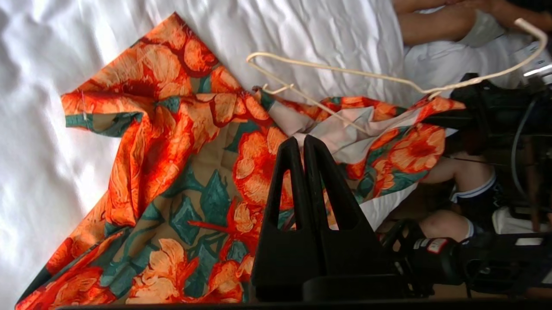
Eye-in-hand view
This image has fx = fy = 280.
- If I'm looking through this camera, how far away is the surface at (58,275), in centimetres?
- The depth is 22.4 centimetres.
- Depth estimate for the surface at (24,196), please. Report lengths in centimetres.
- Roughly 22.3 centimetres.
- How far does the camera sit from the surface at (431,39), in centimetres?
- About 109.2 centimetres.
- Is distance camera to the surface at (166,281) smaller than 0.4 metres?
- Yes
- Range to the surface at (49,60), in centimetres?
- I'd say 24.0 centimetres.
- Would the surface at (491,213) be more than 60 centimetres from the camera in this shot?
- Yes
